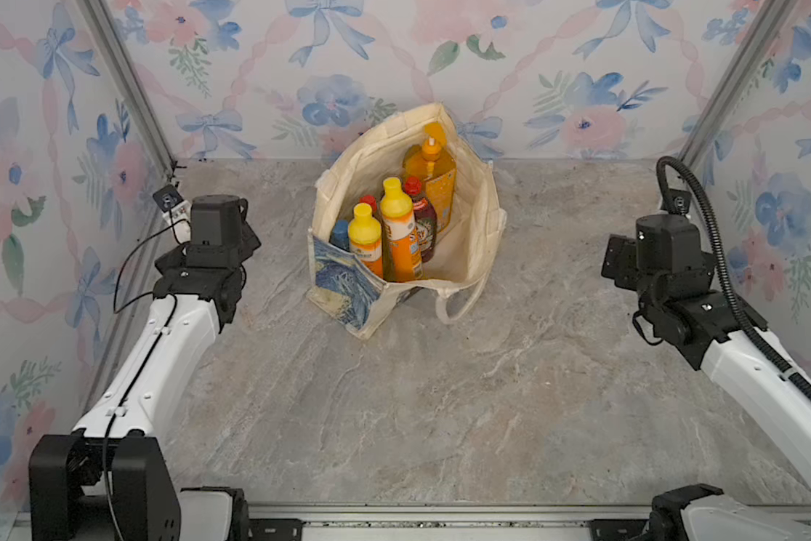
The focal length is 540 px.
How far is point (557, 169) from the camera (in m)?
1.235
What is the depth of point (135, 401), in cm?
46.1
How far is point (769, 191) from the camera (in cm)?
100.4
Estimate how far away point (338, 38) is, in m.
1.042
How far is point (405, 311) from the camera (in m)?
0.996
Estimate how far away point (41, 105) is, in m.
0.839
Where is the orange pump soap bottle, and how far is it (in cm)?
(434, 168), 100.0 cm
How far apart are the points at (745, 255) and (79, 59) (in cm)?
129.2
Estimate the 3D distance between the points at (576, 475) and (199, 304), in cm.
62.1
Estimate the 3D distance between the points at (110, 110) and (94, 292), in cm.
35.3
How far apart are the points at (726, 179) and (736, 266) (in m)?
0.183
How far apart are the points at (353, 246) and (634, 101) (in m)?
0.707
